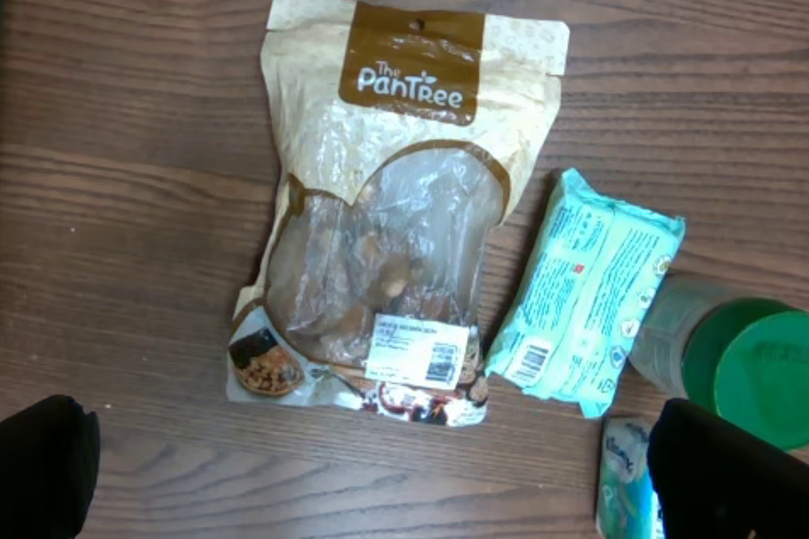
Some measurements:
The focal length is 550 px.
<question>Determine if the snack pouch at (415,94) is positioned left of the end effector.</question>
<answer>no</answer>
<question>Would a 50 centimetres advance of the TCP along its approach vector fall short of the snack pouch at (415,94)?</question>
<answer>no</answer>
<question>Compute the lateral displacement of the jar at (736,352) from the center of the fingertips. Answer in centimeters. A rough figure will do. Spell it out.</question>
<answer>seventeen centimetres to the right</answer>
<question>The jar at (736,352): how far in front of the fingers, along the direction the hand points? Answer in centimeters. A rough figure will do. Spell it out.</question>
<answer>twelve centimetres</answer>
